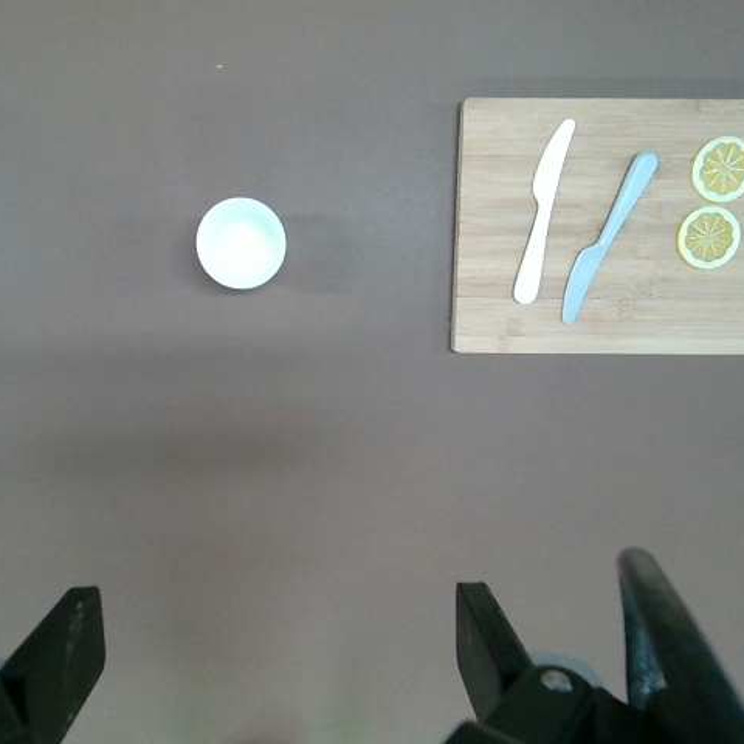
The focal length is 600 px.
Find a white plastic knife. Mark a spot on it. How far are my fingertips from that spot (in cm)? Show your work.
Where the fingertips would meet: at (278, 592), depth ≈ 16.4 cm
White plastic knife: at (551, 166), depth ≈ 55.7 cm
Forward = object depth - fingertip depth = 55.7 - 16.4 = 39.3 cm
Right of the fingertips ≈ 22.8 cm
Down from the fingertips ≈ -25.4 cm
Distance = √(forward² + right² + down²) = √(39.3² + 22.8² + (-25.4)²) = 52.1 cm
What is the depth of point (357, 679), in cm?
66.5
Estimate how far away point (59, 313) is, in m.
0.600
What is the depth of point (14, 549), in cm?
64.2
